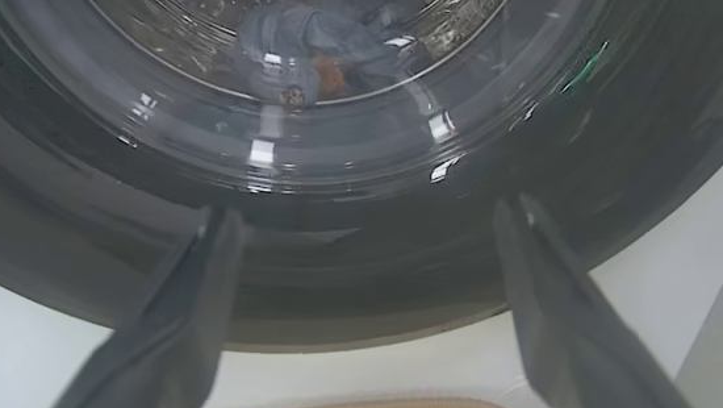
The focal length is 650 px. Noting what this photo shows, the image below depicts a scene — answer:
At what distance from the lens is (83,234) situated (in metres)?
0.32

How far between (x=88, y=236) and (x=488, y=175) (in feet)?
0.66

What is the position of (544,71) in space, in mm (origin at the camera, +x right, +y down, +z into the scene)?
(95, -68, 323)

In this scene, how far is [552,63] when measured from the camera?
0.32m

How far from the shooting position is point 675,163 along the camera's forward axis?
0.31m

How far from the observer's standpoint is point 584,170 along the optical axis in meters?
0.32

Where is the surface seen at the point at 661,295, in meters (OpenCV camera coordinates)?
(0.202, 0.061, 0.436)

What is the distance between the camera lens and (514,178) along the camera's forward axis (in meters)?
0.34

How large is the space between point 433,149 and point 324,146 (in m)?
0.06

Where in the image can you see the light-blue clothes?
(321, 50)

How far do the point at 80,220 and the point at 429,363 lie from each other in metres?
0.24

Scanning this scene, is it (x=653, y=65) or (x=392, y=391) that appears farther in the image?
(x=392, y=391)

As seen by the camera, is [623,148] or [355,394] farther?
[355,394]

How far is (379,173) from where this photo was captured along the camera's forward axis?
352 millimetres

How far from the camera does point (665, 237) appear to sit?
40.1 cm

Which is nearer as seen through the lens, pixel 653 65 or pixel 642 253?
pixel 653 65

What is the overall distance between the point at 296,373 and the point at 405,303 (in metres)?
0.11

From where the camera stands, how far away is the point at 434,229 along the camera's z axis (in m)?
0.35
